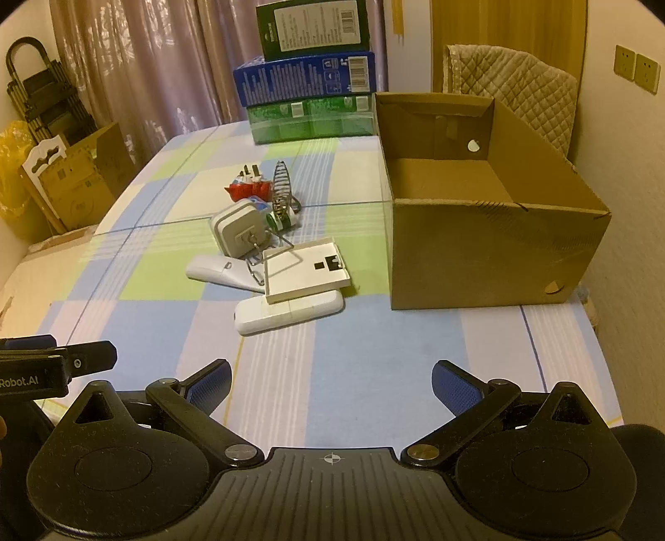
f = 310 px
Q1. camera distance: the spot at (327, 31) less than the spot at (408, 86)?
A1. Yes.

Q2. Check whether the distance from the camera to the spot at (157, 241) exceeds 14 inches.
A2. Yes.

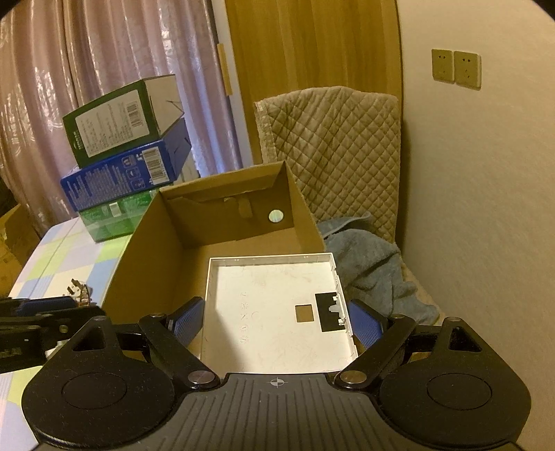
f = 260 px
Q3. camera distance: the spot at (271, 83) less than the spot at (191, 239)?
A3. No.

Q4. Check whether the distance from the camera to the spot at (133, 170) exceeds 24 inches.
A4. No.

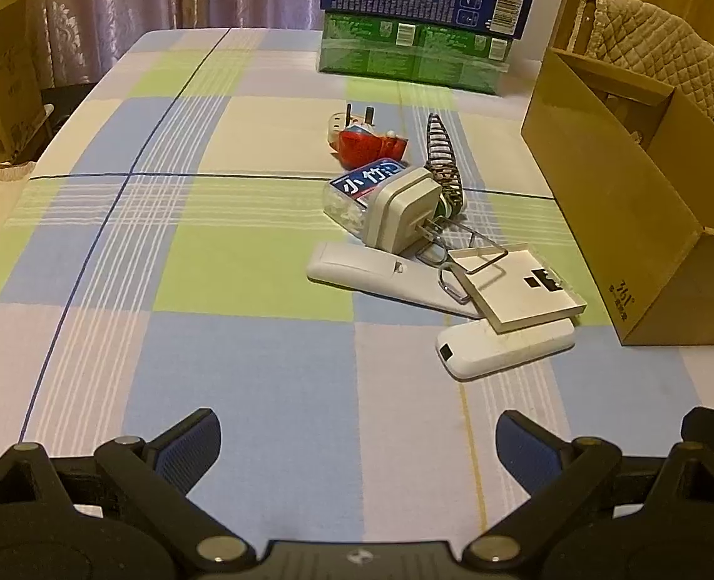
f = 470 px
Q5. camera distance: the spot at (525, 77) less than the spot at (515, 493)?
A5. No.

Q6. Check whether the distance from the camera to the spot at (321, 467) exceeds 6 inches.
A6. Yes.

